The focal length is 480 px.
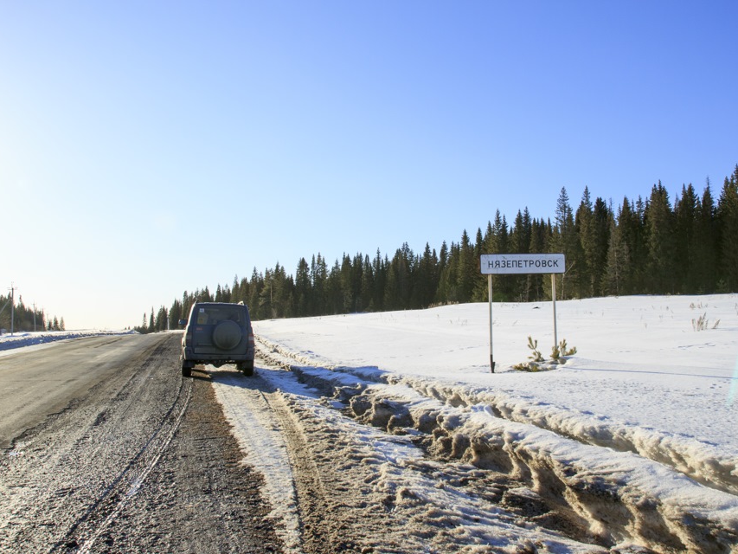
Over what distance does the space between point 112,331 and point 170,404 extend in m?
72.3

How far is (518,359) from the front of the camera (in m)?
11.0

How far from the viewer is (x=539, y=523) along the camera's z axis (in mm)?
3334

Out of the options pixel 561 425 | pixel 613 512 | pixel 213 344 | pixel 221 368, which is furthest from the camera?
pixel 221 368

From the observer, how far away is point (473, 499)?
3.76m

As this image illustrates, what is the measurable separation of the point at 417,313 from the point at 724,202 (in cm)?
5037

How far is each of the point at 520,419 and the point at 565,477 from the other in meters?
1.62

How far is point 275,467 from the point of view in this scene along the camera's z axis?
14.6ft

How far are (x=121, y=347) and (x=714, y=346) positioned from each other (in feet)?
77.2

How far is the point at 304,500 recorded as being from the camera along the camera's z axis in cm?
366

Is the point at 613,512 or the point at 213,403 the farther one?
the point at 213,403

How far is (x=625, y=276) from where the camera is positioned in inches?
2502

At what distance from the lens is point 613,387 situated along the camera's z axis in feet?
21.4

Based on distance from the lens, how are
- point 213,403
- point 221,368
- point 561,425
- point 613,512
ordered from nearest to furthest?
point 613,512 < point 561,425 < point 213,403 < point 221,368

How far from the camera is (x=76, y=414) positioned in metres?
7.14

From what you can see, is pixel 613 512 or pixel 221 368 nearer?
pixel 613 512

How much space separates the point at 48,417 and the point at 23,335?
58372mm

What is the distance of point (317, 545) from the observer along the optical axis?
2936 mm

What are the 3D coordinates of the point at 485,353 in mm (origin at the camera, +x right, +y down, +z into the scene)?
(3081, 2022, 12678)

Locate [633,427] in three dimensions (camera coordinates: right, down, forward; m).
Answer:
(2.41, 1.37, 4.34)

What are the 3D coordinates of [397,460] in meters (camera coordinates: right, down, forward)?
(0.28, 1.79, 4.70)

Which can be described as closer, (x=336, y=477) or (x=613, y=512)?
(x=613, y=512)

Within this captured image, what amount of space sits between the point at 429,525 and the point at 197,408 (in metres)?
5.39
